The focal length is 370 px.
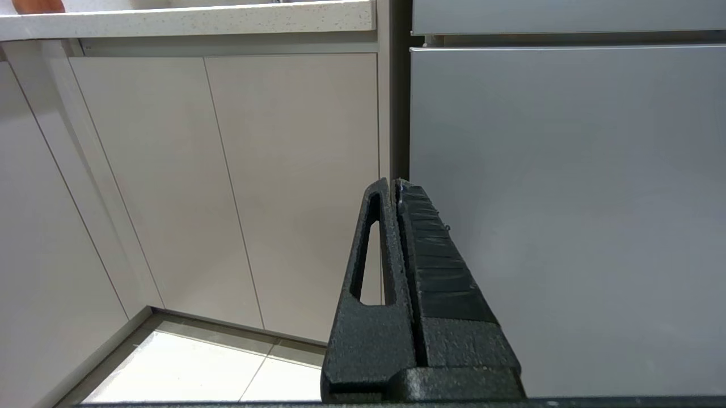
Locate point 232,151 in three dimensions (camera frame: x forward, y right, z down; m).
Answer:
(0.710, -0.252, -0.110)

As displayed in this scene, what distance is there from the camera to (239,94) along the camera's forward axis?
2.122 ft

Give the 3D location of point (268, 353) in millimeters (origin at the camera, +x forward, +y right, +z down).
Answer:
(1003, -258, 400)

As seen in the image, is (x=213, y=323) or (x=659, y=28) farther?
(x=213, y=323)

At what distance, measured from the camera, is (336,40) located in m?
0.559

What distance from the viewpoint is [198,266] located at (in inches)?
35.43

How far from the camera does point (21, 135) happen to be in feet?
2.302

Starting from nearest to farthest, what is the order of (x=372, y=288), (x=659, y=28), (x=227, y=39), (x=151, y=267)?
(x=659, y=28) → (x=227, y=39) → (x=372, y=288) → (x=151, y=267)

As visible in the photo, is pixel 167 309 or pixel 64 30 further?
pixel 167 309

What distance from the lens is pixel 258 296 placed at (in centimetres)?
89.5

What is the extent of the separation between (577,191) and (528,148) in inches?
3.48

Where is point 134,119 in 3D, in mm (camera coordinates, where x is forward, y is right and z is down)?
(737, -464, -181)

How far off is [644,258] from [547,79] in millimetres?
284

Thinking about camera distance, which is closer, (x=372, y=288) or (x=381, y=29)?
(x=381, y=29)

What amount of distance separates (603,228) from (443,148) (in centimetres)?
24.4

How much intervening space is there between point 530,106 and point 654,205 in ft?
0.668

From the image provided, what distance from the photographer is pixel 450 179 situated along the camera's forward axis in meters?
0.534

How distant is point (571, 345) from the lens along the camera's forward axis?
23.61 inches

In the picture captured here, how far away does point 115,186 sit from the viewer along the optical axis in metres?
0.843

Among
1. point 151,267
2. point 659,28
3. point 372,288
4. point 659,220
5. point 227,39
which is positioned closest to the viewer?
point 659,28

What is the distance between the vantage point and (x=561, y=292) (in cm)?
55.9

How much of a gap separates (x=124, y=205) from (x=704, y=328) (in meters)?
1.124

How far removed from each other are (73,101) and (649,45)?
99.0 centimetres
